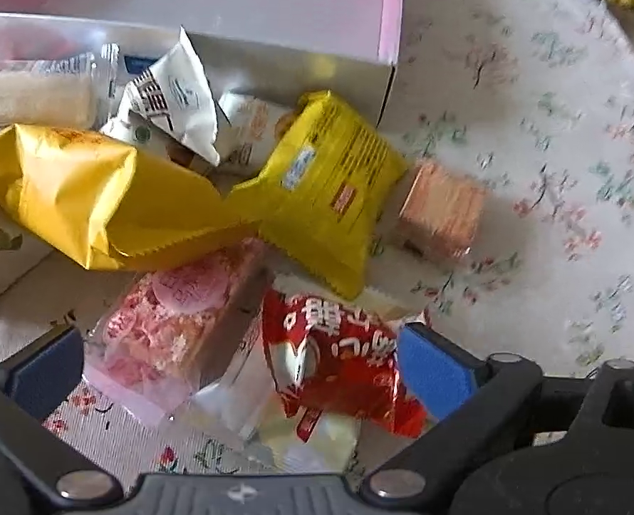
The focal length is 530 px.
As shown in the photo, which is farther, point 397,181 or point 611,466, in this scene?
point 397,181

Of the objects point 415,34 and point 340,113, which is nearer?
point 340,113

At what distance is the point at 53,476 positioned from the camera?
0.184ft

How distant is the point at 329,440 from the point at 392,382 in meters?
0.03

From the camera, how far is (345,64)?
0.793ft

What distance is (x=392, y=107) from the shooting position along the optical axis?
0.948ft

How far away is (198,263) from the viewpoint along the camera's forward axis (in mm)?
193

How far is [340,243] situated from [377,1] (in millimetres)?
219

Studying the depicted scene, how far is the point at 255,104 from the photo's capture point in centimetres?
24.8

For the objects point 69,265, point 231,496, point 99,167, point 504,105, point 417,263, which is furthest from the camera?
point 504,105

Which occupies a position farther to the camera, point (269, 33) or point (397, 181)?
point (269, 33)

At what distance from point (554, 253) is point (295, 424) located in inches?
6.12

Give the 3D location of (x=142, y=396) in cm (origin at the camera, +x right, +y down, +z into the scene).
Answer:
(-5.9, 4.9, 17.2)

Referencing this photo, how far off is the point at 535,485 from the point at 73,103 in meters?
0.26

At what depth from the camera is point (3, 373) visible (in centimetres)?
8.7

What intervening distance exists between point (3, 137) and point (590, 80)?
14.21 inches

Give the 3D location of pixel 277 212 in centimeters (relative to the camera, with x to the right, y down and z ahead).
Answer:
(-1.5, -1.7, 20.0)

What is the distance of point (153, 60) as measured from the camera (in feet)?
0.83

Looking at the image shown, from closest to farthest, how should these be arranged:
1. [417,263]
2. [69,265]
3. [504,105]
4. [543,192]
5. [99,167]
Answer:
[99,167], [69,265], [417,263], [543,192], [504,105]

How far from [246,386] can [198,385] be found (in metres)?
0.02

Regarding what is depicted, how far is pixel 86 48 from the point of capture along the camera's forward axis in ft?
0.82

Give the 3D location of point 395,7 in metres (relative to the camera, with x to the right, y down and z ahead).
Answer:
(0.049, -0.142, 0.280)

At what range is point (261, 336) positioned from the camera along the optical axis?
190 mm
